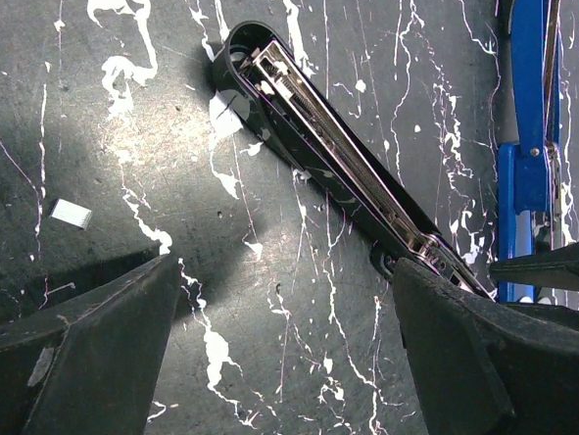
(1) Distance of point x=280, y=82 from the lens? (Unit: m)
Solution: Close to 0.153 m.
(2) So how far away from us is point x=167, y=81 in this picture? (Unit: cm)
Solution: Estimated at 15.5 cm.
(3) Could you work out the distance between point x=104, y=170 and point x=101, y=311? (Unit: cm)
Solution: That's roughly 7.5 cm.
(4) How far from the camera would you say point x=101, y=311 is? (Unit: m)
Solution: Roughly 0.090 m from the viewpoint.
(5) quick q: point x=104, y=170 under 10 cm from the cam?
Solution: no
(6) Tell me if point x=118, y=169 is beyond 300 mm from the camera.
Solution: no
